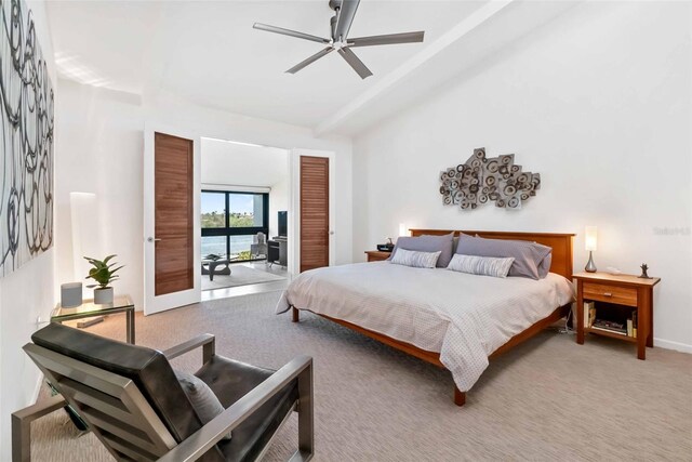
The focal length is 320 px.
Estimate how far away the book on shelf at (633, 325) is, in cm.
272.7
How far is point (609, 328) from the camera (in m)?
2.877
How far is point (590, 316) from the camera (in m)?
2.949
